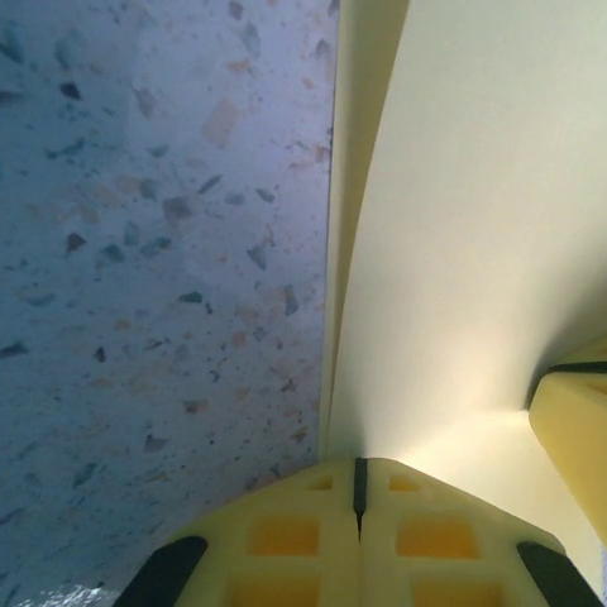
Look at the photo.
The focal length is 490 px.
Query: How far is the fingertip position from the paper sheet at 554,135?
Result: 7.5 cm
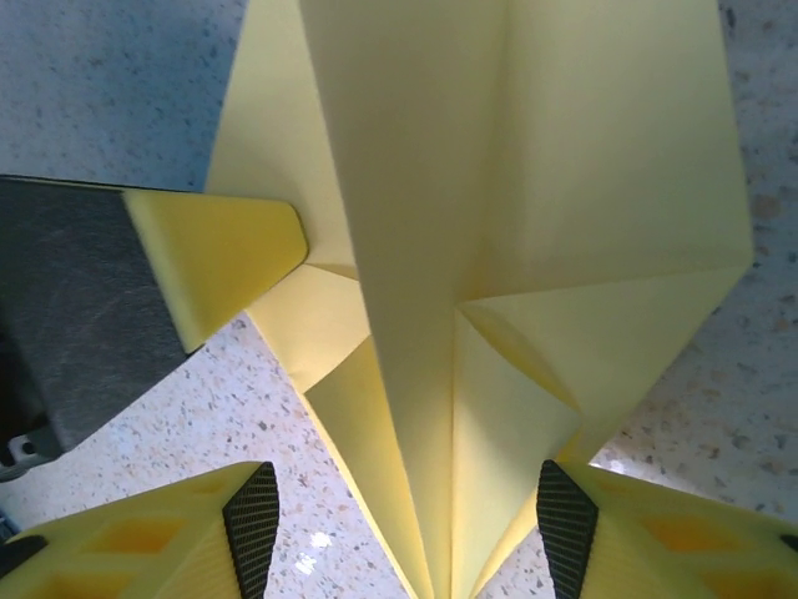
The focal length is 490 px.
Query: How far is the fingertip position from the paper at 511,174?
Result: 6.5 cm
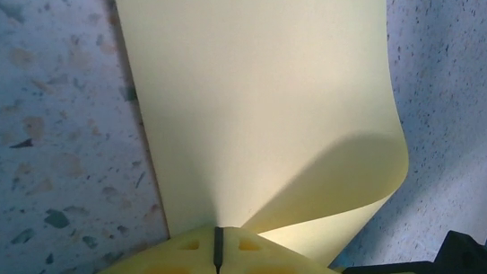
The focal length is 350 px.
Query: How far is the fingertip position from the paper sheet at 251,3?
Result: 6.2 cm
